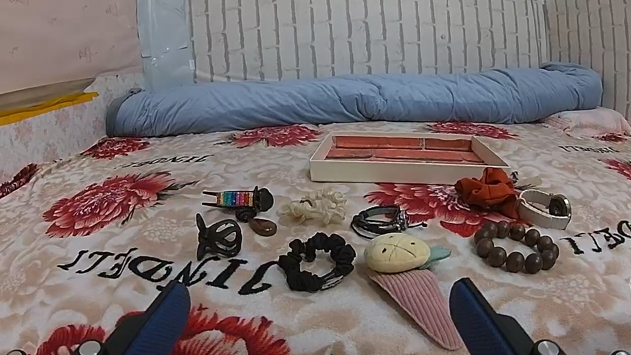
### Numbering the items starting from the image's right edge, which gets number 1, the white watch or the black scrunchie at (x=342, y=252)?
the white watch

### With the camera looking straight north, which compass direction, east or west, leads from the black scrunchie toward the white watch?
east

